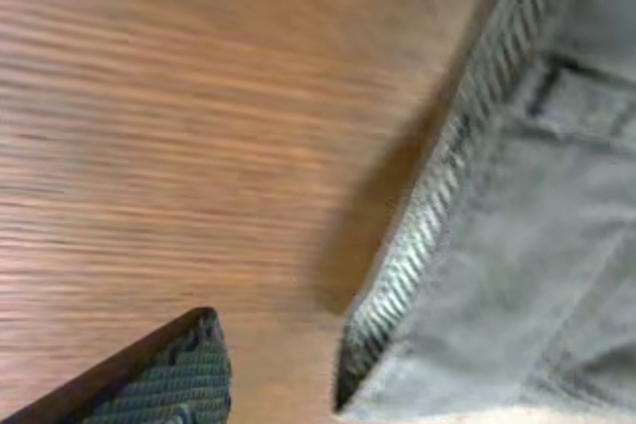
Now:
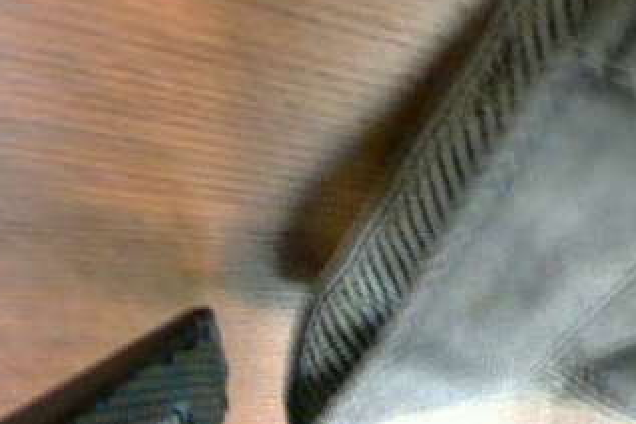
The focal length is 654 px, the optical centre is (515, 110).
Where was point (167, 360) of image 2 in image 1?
on the gripper
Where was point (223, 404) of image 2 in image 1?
on the gripper
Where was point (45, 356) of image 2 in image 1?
hidden
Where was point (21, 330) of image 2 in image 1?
hidden
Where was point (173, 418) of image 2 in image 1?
on the gripper
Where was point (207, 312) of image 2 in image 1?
on the gripper
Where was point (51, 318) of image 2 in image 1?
hidden
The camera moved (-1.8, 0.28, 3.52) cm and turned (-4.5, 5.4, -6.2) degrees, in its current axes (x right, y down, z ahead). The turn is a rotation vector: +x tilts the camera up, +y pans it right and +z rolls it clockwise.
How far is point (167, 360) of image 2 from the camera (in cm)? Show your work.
In image 1: it moves with the camera, so can't triangulate
Depth ≈ 8.0 cm
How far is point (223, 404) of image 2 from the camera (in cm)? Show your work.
In image 1: it moves with the camera, so can't triangulate
Depth ≈ 9.6 cm
